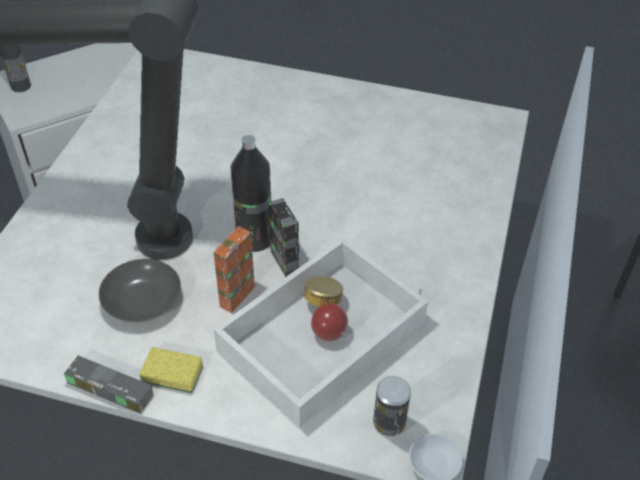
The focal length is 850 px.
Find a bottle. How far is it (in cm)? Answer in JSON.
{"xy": [252, 192], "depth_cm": 186.1}
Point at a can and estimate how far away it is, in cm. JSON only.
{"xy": [323, 291], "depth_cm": 183.1}
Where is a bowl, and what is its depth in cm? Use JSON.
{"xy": [139, 290], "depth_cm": 191.4}
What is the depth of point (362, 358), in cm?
172.3
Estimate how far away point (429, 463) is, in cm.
163.1
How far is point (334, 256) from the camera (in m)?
1.935
